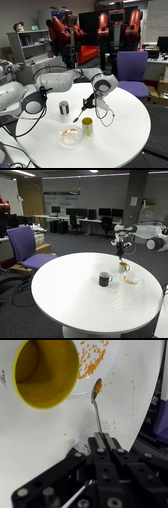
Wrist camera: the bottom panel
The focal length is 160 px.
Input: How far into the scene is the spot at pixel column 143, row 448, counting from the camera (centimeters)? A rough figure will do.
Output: That's 288cm.
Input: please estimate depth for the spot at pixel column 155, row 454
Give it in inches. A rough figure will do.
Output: That's 109in.
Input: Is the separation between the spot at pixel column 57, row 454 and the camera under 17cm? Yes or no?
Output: No.
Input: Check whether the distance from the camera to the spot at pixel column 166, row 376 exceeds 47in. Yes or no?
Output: No.
